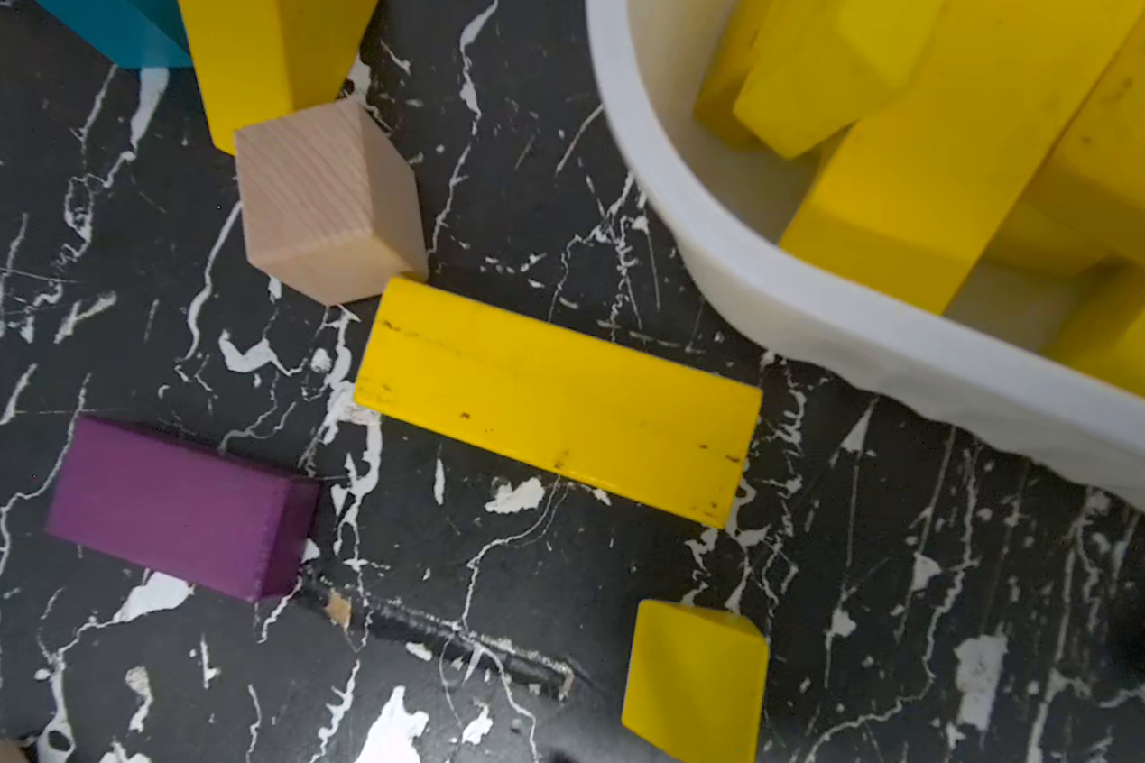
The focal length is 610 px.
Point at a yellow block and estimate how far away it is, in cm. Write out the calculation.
Location: (537, 393)
Edges: (368, 341), (744, 460)
Apparent size = √((744 − 368)² + (460 − 341)²) = 394 px
Actual size ≈ 8.9 cm
Depth = focal length × actual size ÷ apparent size = 610 × 8.9 ÷ 394 = 13.8 cm
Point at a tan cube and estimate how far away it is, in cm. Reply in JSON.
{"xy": [327, 182], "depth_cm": 12.8}
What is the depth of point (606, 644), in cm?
14.5
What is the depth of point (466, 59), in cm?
15.8
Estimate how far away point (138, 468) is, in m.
0.144
